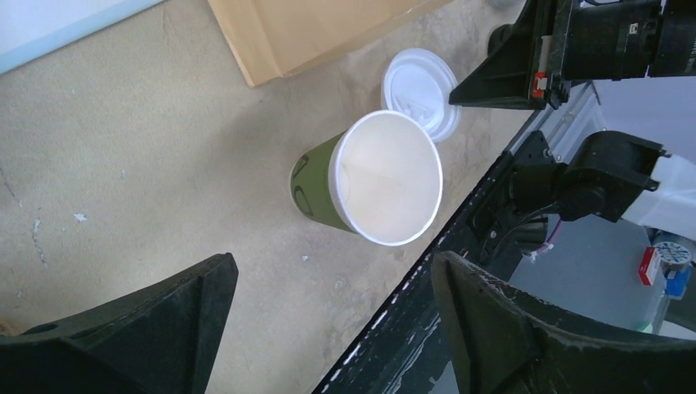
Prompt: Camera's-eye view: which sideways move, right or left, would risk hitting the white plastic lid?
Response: Right

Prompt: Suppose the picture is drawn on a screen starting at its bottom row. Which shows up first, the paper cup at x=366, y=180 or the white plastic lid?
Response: The paper cup

